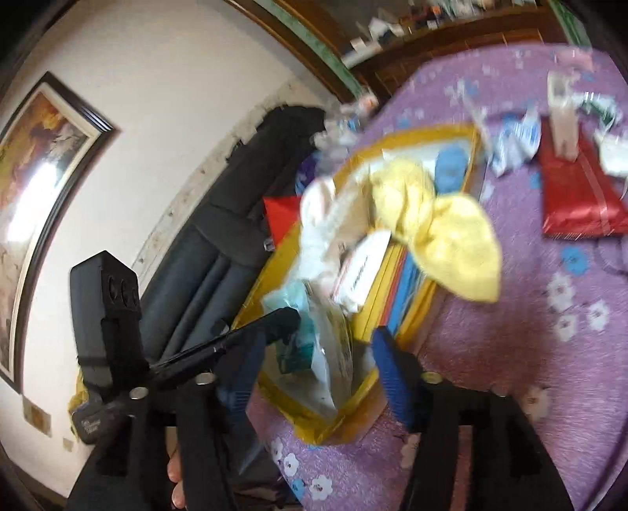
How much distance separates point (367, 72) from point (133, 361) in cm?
147.5

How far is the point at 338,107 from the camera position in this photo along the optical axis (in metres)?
1.07

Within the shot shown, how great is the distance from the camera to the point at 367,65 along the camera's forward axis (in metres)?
0.93

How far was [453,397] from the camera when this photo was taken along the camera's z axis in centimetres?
6.2

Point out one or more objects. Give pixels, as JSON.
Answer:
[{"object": "crinkly clear packet", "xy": [334, 354]}]

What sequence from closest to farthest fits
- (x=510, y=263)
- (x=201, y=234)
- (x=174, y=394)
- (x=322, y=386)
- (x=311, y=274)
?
(x=174, y=394) < (x=510, y=263) < (x=322, y=386) < (x=311, y=274) < (x=201, y=234)

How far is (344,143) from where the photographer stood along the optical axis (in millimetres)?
896

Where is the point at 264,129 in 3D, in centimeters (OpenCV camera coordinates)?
(-28.2, -75.2, 113.6)

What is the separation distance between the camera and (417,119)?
31.4 centimetres

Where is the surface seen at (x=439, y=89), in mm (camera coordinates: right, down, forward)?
(234, -343, 325)

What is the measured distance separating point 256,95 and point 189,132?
48.6 centimetres

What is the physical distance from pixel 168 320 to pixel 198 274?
0.932 ft

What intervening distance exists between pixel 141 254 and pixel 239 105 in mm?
1020

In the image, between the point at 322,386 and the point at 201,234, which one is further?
the point at 201,234

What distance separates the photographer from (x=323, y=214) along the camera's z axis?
25.0 cm

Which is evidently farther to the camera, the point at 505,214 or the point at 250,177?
the point at 250,177

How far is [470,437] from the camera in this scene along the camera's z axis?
0.09 meters

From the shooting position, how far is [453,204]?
12.5cm
